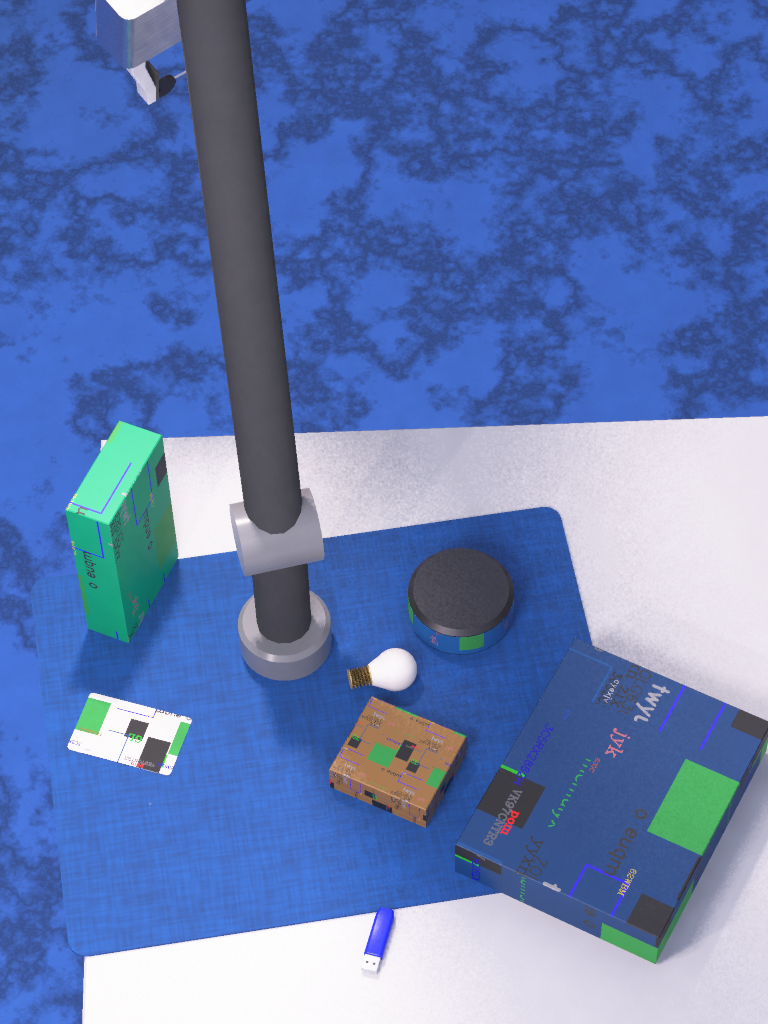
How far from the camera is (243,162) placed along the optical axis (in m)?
1.812

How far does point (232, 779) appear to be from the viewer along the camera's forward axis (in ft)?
7.011

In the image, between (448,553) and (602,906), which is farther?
(448,553)

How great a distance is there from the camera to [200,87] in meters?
1.770

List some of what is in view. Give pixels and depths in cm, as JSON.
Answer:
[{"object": "box", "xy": [612, 799], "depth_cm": 207.1}, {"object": "card", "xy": [129, 734], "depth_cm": 216.1}]

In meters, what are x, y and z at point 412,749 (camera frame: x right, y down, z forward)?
(0.022, 0.183, 2.116)

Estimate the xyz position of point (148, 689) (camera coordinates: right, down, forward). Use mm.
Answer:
(-187, 141, 2185)

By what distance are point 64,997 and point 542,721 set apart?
1133 millimetres

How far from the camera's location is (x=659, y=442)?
2321 mm

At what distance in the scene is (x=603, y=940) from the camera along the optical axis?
6.743 feet

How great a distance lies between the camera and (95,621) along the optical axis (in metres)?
2.204

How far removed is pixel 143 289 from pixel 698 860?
1.794 m

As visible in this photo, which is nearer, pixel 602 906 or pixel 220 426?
pixel 602 906

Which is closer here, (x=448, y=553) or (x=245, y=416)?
(x=245, y=416)

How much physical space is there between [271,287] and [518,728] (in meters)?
0.456

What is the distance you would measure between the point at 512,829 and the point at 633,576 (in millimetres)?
283

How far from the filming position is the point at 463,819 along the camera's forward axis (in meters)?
2.113

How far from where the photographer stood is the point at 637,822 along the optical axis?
2060mm
